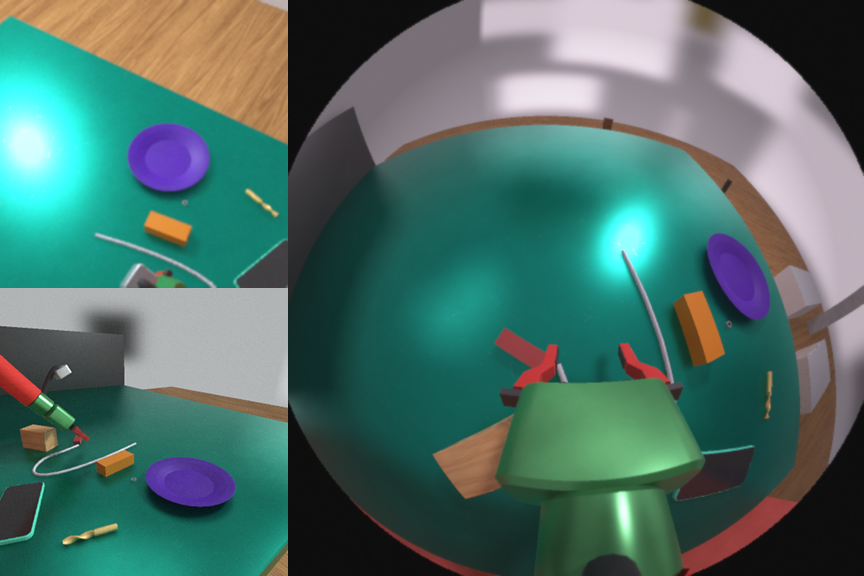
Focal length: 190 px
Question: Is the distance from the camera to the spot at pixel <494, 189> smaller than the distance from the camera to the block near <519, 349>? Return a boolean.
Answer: False

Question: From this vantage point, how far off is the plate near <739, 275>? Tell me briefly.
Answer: The camera is 26.7 centimetres from the plate near <739, 275>.

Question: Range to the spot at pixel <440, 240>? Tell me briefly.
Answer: Roughly 24.3 centimetres.

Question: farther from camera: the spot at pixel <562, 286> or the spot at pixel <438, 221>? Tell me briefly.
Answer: The spot at pixel <438, 221> is the farther one.

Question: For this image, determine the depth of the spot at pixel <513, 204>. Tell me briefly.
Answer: The camera is 28.8 centimetres from the spot at pixel <513, 204>.

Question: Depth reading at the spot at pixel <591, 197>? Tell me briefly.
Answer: Depth: 31.5 centimetres.

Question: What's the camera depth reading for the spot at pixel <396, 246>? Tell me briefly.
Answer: 23.1 centimetres or so.

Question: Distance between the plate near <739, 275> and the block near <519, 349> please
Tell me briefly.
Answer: Roughly 37.9 centimetres.

